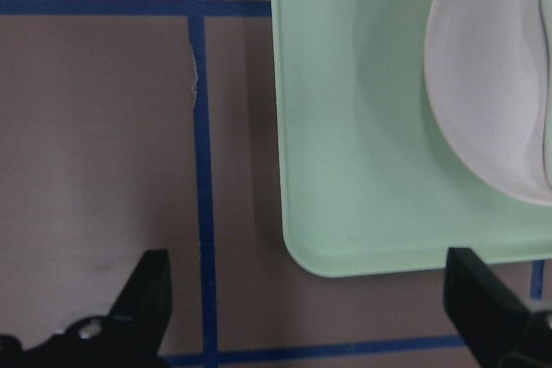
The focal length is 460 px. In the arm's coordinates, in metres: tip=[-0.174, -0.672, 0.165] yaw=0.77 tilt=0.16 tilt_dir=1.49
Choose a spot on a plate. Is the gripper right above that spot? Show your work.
Plate: at (486, 42)
Where the gripper would land: (270, 186)
Error right in the image ≈ 0.139 m
Error up in the image ≈ 0.089 m
Image right, in the arm's axes = (cos(yaw), sin(yaw)) = (cos(0.77), sin(0.77)) = (0.718, 0.696)
Image up, in the arm's axes = (-sin(yaw), cos(yaw)) = (-0.696, 0.718)
Move = error right · image right + error up · image up = 0.139 · (0.718, 0.696) + 0.089 · (-0.696, 0.718) = (0.038, 0.161) m
New position = tip + move = (-0.174, -0.672) + (0.038, 0.161) = (-0.136, -0.511) m
Distance to move = √(0.038² + 0.161²) = 0.165 m
Lined up (within 0.02 m)? 0.165 ≥ 0.02, so no
